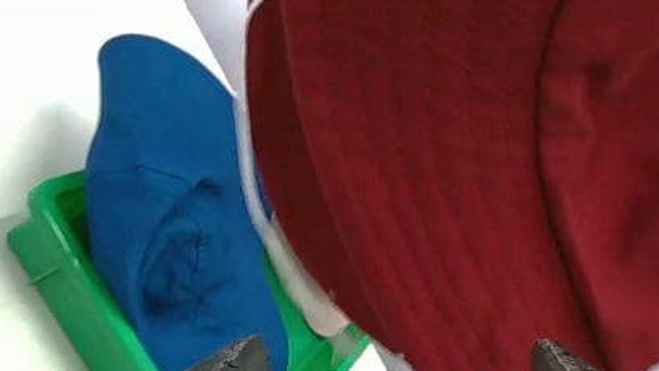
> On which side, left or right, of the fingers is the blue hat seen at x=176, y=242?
Left.
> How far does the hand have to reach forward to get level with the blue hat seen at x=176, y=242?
About 20.2 cm along the axis.
